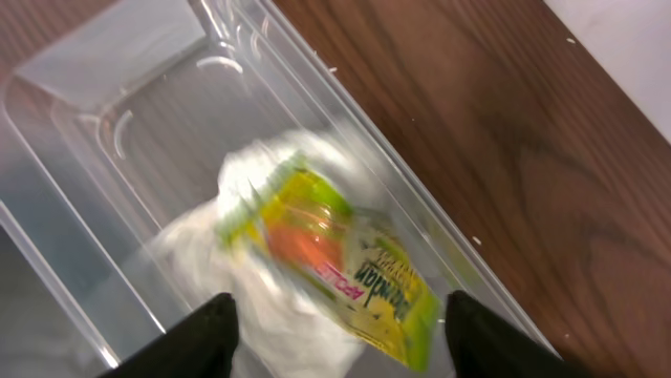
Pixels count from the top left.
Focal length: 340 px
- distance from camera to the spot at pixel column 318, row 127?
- The depth is 247 mm.
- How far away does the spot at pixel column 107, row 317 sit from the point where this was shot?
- Looks like 221 mm.
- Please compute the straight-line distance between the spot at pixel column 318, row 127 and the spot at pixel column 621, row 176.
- Roughly 239 mm in a straight line.
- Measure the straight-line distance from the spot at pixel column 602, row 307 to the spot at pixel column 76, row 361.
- Around 366 mm, point to point.
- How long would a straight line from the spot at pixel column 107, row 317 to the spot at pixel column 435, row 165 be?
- 248 mm or so.
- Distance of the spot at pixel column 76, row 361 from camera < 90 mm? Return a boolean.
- False
